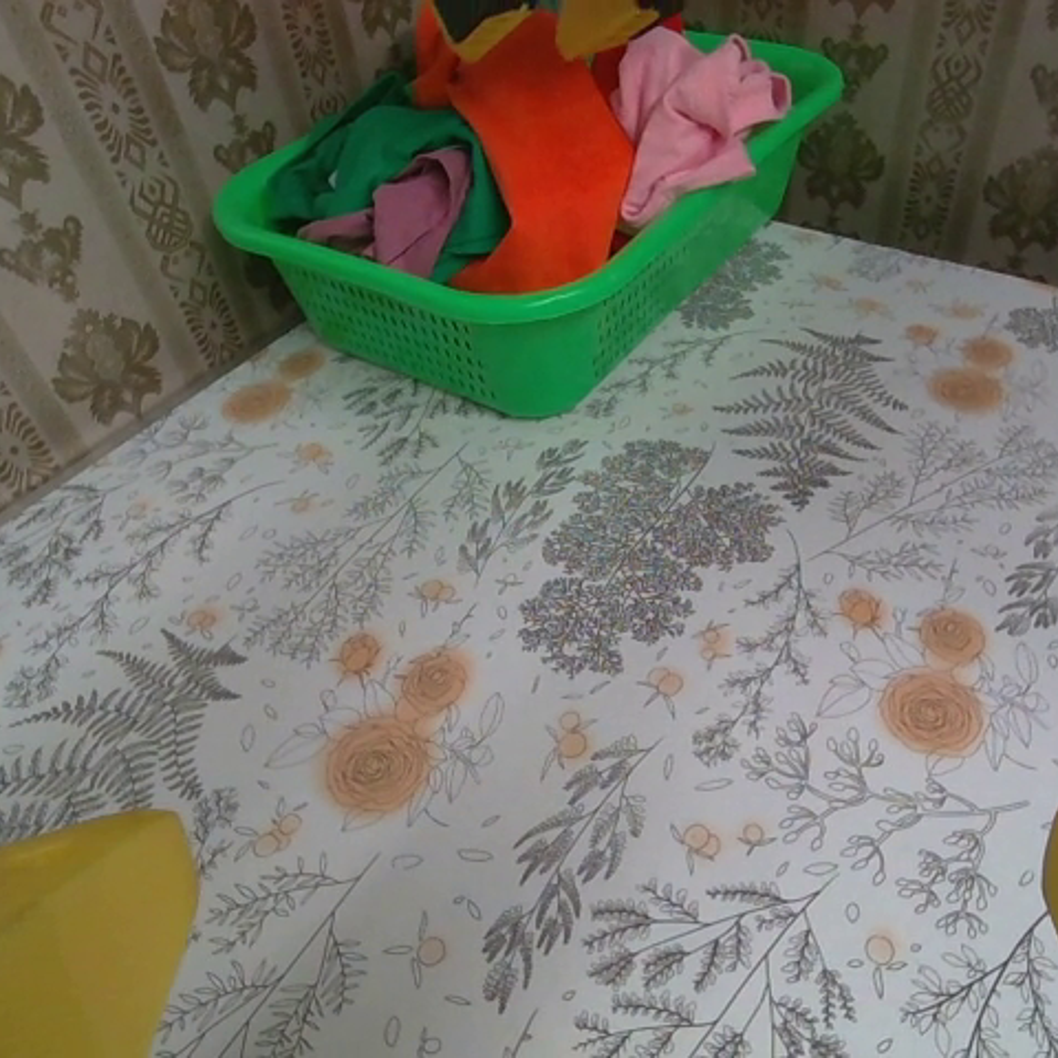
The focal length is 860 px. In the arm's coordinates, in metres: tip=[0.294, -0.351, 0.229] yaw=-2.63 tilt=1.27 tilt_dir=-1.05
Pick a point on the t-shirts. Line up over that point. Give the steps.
T-shirts: pixel (549, 133)
Spot straight below the gripper: below the image
Error right in the image ≈ -0.029 m
Error up in the image ≈ 0.408 m
Image right, in the arm's axes = (cos(yaw), sin(yaw)) = (cos(-2.63), sin(-2.63)) = (-0.872, -0.490)
Image up, in the arm's axes = (-sin(yaw), cos(yaw)) = (0.490, -0.872)
Move = error right × image right + error up × image up = -0.029 × (-0.872, -0.490) + 0.408 × (0.490, -0.872) = (0.225, -0.342) m
New position = tip + move = (0.294, -0.351) + (0.225, -0.342) = (0.519, -0.693) m
Distance to move = √(0.225² + (-0.342)²) = 0.409 m
Lined up to begin with (within 0.02 m)? 0.409 ≥ 0.02, so no
